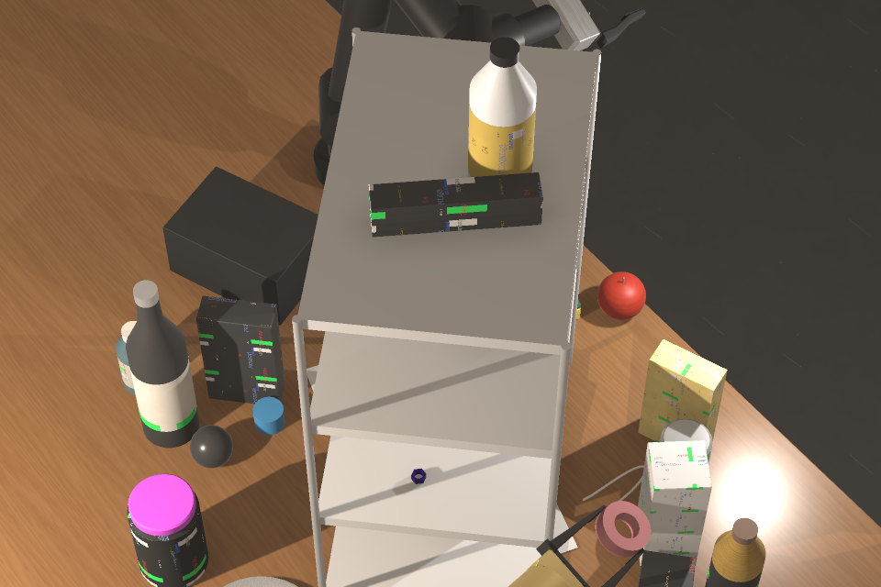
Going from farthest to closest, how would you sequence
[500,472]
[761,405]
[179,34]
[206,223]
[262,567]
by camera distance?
[761,405], [179,34], [206,223], [262,567], [500,472]

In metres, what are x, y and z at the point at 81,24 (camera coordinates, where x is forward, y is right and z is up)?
(3.139, -0.564, 0.423)

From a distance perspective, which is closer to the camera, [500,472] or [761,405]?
[500,472]

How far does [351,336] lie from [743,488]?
2.137ft

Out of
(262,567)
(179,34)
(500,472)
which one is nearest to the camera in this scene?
(500,472)

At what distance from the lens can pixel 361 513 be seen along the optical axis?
2361mm

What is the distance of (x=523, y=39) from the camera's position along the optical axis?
8.434 ft

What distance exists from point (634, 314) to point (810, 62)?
1.624 metres

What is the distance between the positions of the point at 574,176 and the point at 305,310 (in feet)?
1.101

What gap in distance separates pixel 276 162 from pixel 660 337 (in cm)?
63.5

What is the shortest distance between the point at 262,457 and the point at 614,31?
0.734 metres

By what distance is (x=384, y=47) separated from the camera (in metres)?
2.270

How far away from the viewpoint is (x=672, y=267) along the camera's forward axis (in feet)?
12.770

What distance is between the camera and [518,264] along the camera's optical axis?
6.836 feet

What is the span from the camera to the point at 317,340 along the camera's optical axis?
277.4 cm

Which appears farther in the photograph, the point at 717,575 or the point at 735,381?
the point at 735,381

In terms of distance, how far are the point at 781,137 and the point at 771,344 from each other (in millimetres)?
526

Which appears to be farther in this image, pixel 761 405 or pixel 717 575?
pixel 761 405

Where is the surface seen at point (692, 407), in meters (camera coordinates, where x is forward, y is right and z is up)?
(2.571, 0.324, -0.147)

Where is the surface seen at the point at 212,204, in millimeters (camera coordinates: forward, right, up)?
(2792, -318, 125)

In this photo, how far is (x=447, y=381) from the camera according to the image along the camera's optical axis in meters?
2.235

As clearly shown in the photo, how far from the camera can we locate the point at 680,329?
380.3cm

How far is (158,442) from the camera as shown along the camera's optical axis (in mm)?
2662
